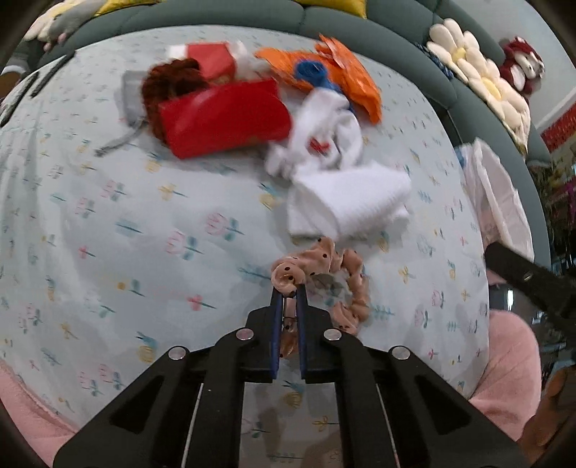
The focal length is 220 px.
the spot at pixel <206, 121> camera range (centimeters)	13.5
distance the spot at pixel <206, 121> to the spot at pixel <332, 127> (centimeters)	11.3
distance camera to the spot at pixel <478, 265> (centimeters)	19.8
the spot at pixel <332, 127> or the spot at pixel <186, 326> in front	spot at pixel <186, 326>
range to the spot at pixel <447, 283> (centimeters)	17.8
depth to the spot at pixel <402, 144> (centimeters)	22.8
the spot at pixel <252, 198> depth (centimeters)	15.8
